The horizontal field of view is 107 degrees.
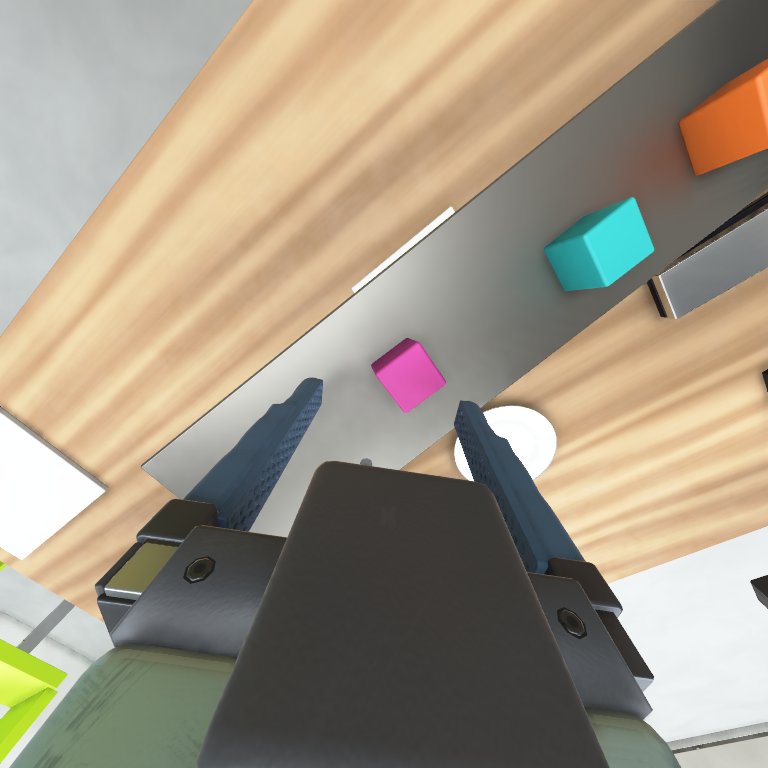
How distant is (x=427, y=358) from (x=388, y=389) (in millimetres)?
31

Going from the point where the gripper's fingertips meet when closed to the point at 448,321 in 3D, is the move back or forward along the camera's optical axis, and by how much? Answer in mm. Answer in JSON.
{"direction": "forward", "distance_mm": 36}

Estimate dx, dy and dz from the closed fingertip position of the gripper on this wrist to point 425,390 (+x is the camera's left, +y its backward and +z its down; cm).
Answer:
(-2.3, -1.1, -0.7)

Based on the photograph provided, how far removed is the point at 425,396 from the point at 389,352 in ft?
0.13

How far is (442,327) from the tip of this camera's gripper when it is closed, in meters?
0.07

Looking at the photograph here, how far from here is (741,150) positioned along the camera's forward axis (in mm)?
177

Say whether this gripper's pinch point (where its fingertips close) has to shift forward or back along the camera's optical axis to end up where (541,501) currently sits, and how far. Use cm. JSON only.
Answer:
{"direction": "back", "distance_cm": 7.4}

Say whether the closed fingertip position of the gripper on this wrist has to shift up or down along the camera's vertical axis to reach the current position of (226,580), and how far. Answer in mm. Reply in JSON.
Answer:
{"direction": "down", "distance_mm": 23}

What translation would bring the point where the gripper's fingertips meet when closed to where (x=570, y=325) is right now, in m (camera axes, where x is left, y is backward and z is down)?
(-0.141, -0.050, -0.056)

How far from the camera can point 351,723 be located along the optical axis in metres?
0.02

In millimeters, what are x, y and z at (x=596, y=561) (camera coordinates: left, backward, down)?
(-343, -455, 287)

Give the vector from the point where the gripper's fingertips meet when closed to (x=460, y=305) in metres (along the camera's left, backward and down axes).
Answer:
(-0.052, -0.035, -0.068)

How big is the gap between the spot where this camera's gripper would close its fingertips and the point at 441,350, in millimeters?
67

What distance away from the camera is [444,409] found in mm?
221

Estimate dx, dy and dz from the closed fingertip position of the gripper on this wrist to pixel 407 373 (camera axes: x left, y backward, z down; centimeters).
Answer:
(-1.1, -0.6, -1.7)

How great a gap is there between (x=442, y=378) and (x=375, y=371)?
43 mm

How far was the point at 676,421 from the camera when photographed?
14.05 inches

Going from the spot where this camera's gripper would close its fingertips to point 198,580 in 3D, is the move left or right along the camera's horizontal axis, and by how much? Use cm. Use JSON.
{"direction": "left", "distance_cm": 3.5}

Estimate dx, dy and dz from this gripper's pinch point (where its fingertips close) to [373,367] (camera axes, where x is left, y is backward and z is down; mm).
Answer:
(11, -21, -22)

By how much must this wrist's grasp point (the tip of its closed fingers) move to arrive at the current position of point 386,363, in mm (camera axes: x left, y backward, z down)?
(2, -7, -24)
